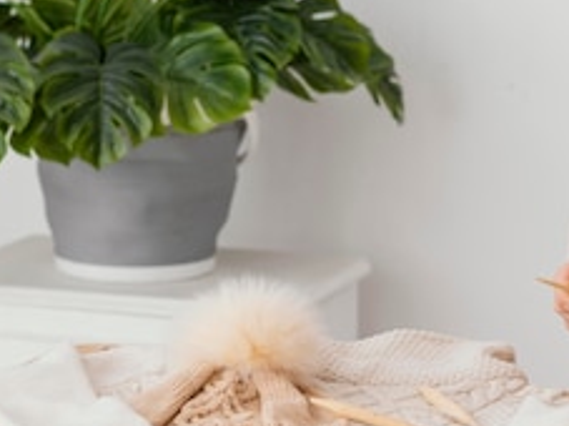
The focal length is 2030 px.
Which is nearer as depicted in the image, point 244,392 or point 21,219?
point 244,392

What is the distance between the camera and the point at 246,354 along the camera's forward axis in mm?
1350

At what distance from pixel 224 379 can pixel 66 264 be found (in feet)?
4.36

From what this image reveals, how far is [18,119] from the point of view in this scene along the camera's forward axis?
2.34 m

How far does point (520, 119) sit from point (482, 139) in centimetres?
6

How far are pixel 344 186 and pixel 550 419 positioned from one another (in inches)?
64.1

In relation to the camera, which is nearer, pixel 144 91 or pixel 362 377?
pixel 362 377

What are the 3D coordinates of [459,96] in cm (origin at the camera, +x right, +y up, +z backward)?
(24, 16, -276)

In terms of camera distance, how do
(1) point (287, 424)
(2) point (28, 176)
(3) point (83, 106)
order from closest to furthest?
(1) point (287, 424) → (3) point (83, 106) → (2) point (28, 176)

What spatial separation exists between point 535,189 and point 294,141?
1.15 ft

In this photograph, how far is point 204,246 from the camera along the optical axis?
2.64 m

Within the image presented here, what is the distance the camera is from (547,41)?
2.70 m

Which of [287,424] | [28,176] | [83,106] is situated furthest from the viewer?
[28,176]

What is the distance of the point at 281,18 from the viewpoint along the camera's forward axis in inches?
98.6

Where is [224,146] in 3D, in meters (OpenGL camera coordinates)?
(-0.08, 0.09, -2.61)

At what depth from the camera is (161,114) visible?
245cm

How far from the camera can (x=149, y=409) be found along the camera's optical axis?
130cm

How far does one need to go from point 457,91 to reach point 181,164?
0.43 meters

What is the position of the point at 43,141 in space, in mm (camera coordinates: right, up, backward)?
(-289, 86, -2437)

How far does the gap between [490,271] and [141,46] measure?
0.62 metres

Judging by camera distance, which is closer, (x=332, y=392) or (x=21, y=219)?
(x=332, y=392)

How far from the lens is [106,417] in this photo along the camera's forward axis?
50.2 inches

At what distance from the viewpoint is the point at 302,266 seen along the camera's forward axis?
2.73 meters
